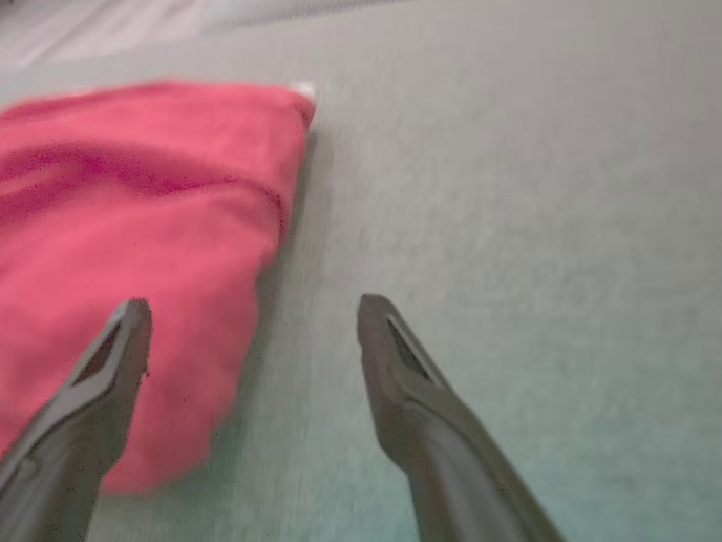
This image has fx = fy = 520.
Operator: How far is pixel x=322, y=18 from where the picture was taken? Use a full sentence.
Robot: The camera is separated from pixel x=322, y=18 by 34.7 cm.
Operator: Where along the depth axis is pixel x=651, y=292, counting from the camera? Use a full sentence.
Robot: The distance from the camera to pixel x=651, y=292 comes out to 15.8 cm.
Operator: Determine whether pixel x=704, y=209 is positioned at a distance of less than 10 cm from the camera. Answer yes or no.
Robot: no
